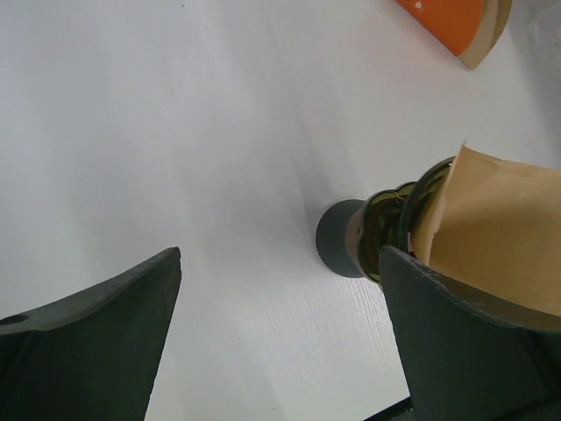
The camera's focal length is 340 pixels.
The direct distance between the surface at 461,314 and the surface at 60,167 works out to 38.9 cm.
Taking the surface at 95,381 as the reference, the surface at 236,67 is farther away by 31.1 cm.
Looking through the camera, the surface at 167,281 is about 13.2 cm away.
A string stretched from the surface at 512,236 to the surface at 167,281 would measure 20.1 cm.
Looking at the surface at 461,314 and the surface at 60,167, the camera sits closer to the surface at 461,314.
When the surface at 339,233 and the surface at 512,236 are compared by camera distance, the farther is the surface at 339,233.
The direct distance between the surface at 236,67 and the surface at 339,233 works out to 22.3 cm.
